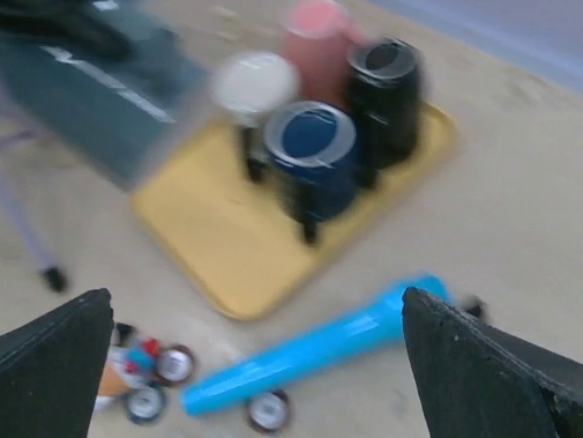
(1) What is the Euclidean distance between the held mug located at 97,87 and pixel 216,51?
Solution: Around 45.4 centimeters.
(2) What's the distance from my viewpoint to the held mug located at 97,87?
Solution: Around 23.9 centimeters.
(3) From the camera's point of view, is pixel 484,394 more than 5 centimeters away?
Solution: Yes.
